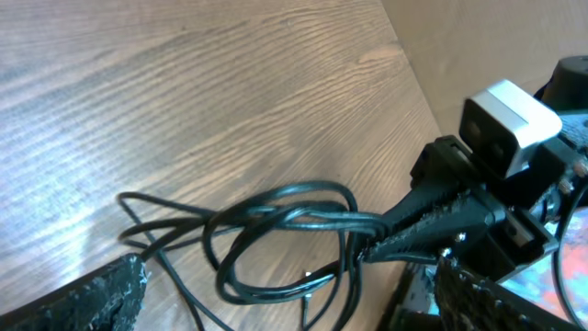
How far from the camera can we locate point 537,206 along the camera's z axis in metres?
0.20

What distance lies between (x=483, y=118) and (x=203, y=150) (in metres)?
0.26

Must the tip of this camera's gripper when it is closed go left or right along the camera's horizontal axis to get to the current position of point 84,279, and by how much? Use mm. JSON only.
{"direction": "left", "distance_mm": 50}

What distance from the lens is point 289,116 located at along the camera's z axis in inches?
16.99

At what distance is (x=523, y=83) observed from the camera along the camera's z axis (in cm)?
67.1

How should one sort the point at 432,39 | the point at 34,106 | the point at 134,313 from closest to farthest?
the point at 134,313, the point at 34,106, the point at 432,39

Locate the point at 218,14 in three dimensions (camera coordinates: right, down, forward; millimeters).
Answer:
(-99, -196, 385)

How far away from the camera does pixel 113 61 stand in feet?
0.93

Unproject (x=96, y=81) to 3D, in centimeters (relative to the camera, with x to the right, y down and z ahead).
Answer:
(-18.1, -7.7, 27.0)

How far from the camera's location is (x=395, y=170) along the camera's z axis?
1.975 feet

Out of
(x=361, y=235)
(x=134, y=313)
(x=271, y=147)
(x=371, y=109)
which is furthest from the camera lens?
(x=371, y=109)

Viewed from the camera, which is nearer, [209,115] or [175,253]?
[175,253]

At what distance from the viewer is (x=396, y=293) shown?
0.50m

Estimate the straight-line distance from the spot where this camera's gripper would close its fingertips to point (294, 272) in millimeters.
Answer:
294

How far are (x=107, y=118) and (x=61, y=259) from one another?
12.3 cm

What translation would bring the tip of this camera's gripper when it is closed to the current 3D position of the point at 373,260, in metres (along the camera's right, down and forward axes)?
(0.052, 0.028, 0.100)

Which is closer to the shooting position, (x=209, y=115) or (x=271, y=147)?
(x=209, y=115)

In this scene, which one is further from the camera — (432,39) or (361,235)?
(432,39)

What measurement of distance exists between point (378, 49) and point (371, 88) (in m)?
0.13

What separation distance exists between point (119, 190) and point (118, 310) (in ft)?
0.69

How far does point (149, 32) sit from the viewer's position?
315 millimetres

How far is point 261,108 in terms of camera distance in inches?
15.67

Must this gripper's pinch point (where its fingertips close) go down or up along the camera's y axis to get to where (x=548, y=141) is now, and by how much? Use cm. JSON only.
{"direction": "up", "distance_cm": 4.7}

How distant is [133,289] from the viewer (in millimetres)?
88

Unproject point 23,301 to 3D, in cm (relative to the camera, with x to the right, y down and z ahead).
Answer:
(-19.0, 9.5, 20.7)

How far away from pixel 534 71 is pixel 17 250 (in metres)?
0.89

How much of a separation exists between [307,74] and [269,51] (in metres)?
0.08
